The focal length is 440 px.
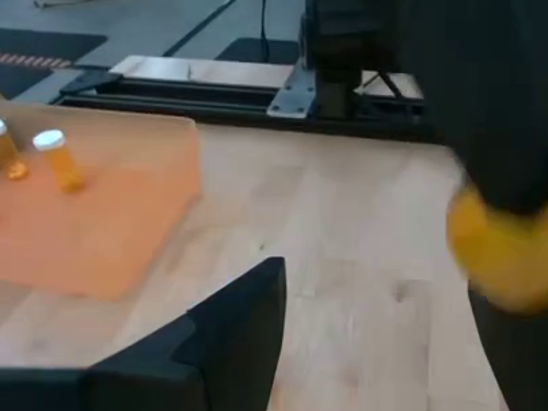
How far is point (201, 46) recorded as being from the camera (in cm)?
290.1

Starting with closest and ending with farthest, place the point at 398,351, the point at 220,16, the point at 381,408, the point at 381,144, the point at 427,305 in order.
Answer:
the point at 381,408, the point at 398,351, the point at 427,305, the point at 381,144, the point at 220,16

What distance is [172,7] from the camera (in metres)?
3.53

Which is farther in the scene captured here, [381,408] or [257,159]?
[257,159]

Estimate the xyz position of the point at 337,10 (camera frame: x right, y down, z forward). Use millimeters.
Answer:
(63, -195, 432)

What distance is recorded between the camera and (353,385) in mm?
295

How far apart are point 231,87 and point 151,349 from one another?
1.858 ft

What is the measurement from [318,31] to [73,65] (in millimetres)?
2788

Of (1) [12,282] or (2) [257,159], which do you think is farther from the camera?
(2) [257,159]

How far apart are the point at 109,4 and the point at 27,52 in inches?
35.38

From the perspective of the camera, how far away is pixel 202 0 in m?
3.59

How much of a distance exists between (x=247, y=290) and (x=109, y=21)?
3.76 metres

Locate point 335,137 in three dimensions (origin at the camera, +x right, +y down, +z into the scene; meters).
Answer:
(0.075, -0.081, 0.521)

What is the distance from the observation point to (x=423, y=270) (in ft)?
1.18

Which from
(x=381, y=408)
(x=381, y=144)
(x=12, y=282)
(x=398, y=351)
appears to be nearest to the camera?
(x=381, y=408)

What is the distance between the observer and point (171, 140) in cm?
47.4

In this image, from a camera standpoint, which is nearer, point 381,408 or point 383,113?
point 381,408

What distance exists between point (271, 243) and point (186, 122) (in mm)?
151

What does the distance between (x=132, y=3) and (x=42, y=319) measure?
3836 mm

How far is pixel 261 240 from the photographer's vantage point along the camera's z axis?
0.41 meters

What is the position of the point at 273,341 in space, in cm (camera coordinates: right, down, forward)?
(0.0, 2.9, 9.4)

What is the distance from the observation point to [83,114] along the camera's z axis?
49.0 cm

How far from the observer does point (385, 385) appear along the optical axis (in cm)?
29.2
